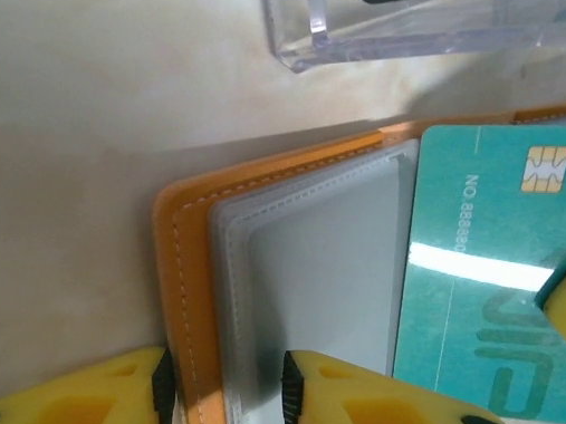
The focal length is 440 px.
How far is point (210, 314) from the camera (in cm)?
8.5
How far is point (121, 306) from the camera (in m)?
0.084
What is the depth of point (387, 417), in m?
0.071
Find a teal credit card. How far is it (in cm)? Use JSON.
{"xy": [502, 212], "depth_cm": 10.5}
